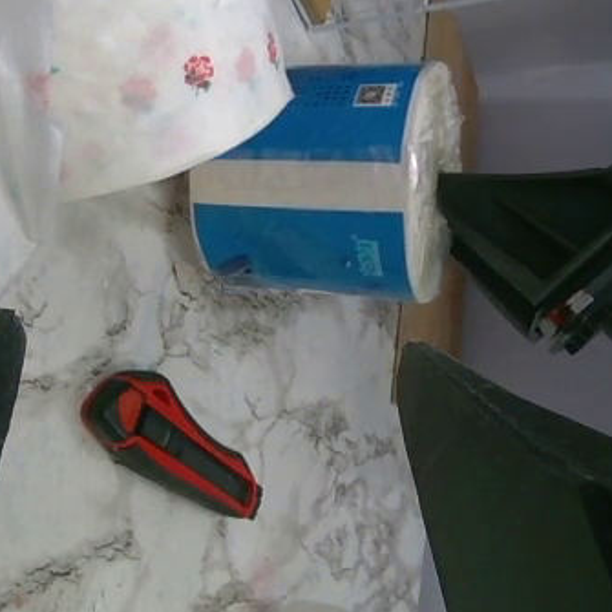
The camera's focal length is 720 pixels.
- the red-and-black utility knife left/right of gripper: Left.
